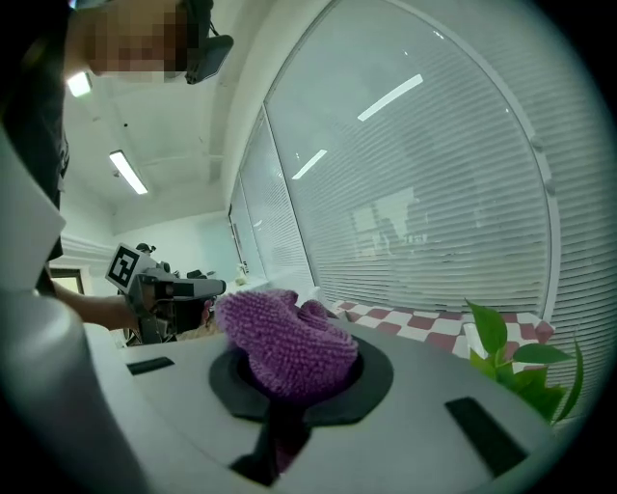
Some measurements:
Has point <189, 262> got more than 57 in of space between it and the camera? Yes.
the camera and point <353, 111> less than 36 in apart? Yes.
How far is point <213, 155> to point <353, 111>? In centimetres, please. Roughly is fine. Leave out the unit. 322
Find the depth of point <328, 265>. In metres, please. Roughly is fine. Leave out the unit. 0.83
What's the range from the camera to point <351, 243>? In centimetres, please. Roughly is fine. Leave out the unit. 66
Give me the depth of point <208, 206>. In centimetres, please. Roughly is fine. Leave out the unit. 327
